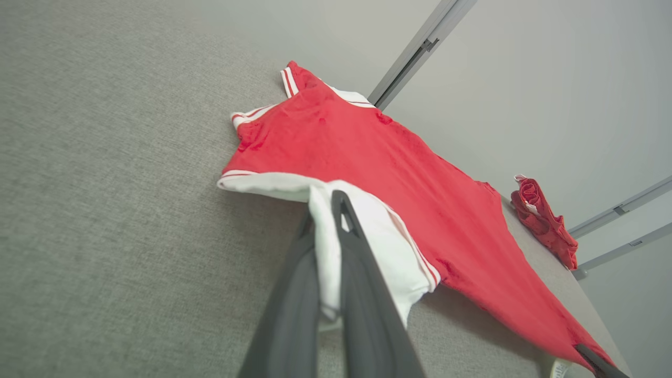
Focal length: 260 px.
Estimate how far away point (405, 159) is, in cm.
36.7
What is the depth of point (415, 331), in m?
0.199
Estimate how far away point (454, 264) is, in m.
0.247
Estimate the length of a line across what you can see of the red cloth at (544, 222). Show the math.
Real size ≈ 20.1 cm
Opposite edges: (519, 189), (577, 266)
Size in the image = √((577 - 519)² + (266 - 189)²) = 96 px
